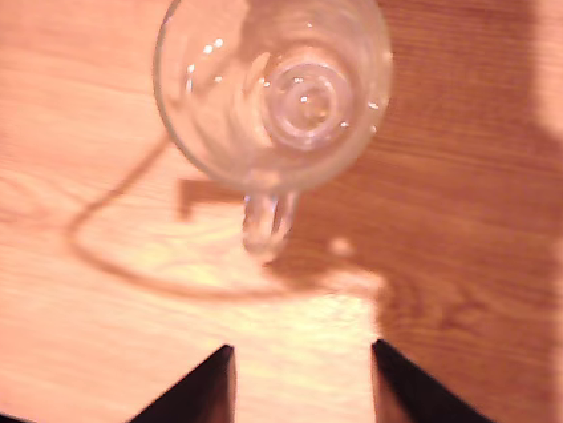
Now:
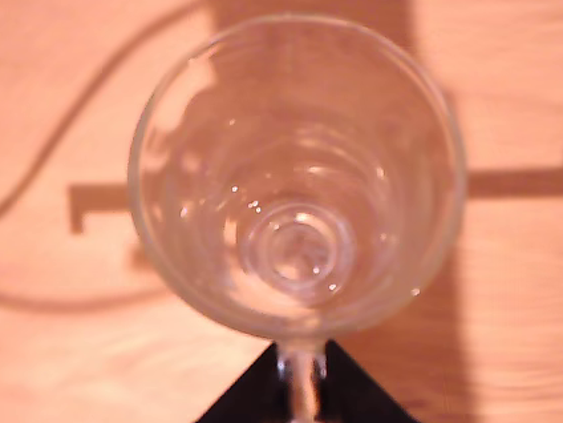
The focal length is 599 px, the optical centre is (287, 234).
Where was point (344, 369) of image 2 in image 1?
on the gripper
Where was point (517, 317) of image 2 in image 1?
out of view
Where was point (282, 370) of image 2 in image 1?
on the gripper
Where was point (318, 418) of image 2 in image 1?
moved
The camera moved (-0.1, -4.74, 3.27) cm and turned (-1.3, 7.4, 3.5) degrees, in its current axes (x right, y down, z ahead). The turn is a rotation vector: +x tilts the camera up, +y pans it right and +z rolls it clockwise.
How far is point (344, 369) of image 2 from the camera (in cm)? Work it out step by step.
Match in image 1: it moves with the camera, so can't triangulate
Depth by eye ≈ 11.4 cm
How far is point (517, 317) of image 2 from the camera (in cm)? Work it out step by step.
Match in image 1: out of view, so can't triangulate
Depth by eye ≈ 23.8 cm
